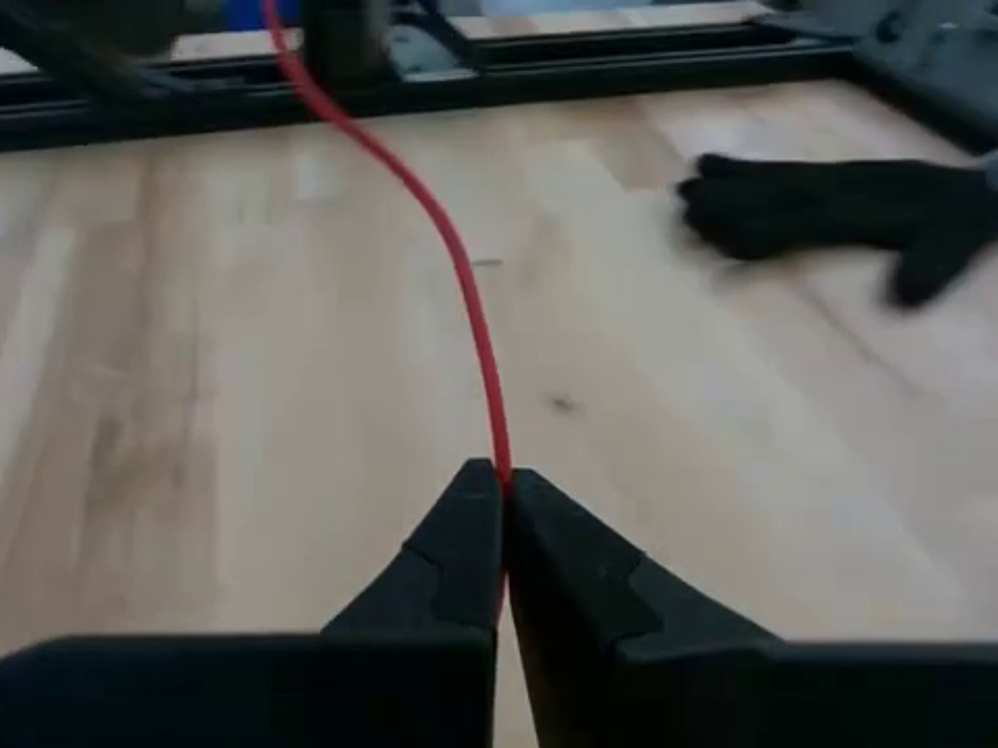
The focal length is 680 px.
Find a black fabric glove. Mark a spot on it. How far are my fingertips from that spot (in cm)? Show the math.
Where the fingertips would meet: pixel (505, 491), depth ≈ 10.9 cm
Black fabric glove: pixel (920, 208), depth ≈ 33.6 cm
Forward = object depth - fingertip depth = 33.6 - 10.9 = 22.7 cm
Right of the fingertips ≈ 23.1 cm
Down from the fingertips ≈ -10.3 cm
Distance = √(forward² + right² + down²) = √(22.7² + 23.1² + (-10.3)²) = 34.0 cm
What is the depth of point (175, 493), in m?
0.227
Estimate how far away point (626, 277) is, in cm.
31.6
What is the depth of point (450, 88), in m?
0.435
